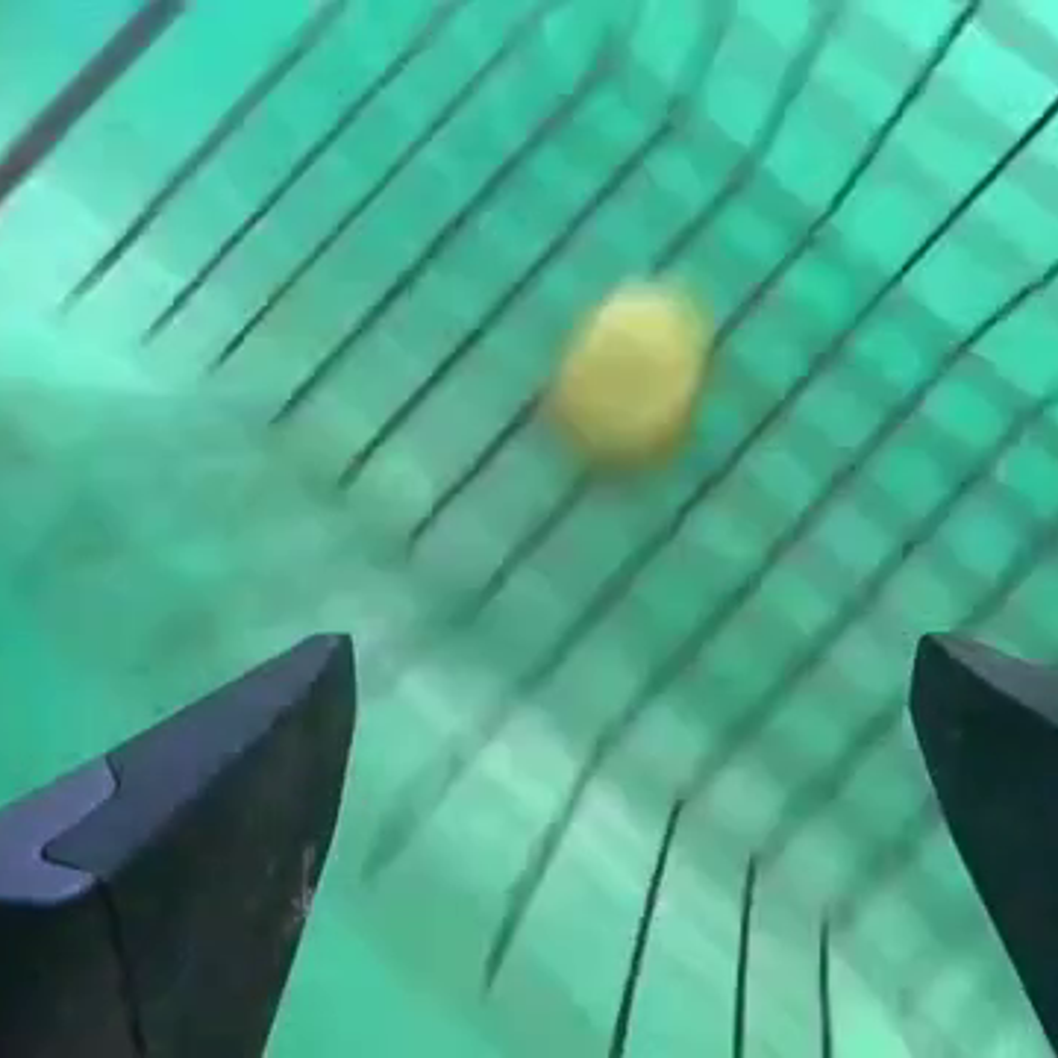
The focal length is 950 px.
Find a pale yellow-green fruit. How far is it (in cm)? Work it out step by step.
Pixel: (627, 380)
Opposite edges: (596, 464), (672, 283)
Apparent span = sqrt((672 - 596)^2 + (464 - 283)^2) = 196 px
Real span: about 5.7 cm
Distance from the camera = focal length * real span / apparent span = 950 * 5.7 / 196 = 27.6 cm
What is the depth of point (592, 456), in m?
0.29
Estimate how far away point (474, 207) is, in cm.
31.2
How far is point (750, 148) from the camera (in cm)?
30.8
